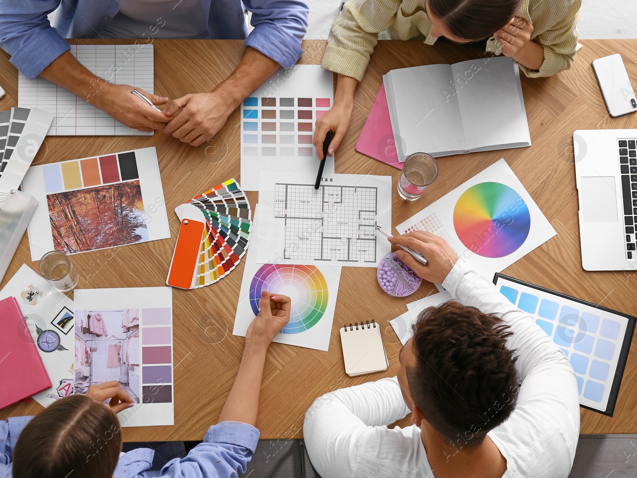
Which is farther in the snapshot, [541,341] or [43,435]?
[541,341]

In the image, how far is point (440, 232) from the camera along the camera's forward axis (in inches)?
50.0

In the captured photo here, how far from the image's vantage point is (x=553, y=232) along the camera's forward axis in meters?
1.28

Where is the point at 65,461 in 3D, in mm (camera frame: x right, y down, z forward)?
(-492, 433, 875)

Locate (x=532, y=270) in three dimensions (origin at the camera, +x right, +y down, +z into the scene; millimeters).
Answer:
(579, 87, 1262)

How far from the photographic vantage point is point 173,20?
1471mm

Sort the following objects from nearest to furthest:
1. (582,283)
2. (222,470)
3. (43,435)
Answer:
(43,435) → (222,470) → (582,283)

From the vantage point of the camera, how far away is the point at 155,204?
1.22 m

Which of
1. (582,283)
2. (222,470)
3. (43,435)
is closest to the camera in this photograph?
(43,435)

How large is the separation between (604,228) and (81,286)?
1.41 m

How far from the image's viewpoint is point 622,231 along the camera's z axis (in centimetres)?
129

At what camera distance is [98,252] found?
1.19 m

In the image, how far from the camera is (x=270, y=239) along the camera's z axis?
1.23m

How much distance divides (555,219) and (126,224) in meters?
1.17

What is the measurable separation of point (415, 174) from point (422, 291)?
1.05 feet

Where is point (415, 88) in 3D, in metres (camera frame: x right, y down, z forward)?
(0.28, -0.43, 1.33)

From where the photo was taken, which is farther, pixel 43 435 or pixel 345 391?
pixel 345 391

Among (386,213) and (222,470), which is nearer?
(222,470)

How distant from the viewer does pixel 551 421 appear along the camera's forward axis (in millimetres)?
1054

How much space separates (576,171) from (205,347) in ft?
3.69

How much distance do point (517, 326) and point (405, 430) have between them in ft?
1.27

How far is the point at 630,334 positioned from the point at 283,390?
92 cm

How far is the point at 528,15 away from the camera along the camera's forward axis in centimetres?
124
